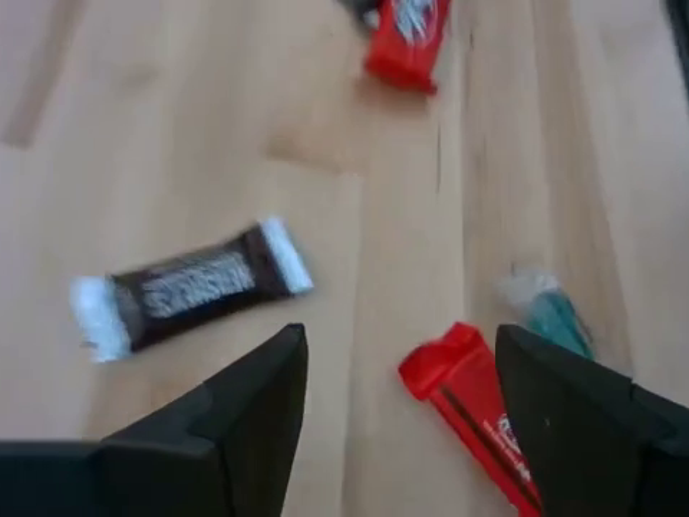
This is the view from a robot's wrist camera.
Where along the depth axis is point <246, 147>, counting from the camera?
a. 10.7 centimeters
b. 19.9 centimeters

b

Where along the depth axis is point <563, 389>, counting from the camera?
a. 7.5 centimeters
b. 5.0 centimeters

a

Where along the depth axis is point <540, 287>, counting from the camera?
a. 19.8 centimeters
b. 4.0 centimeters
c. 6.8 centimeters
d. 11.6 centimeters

a

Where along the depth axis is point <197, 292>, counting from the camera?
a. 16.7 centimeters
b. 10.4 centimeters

a

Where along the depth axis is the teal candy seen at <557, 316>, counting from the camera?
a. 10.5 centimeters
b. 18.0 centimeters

b

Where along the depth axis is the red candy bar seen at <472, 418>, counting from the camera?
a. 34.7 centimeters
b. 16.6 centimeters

b

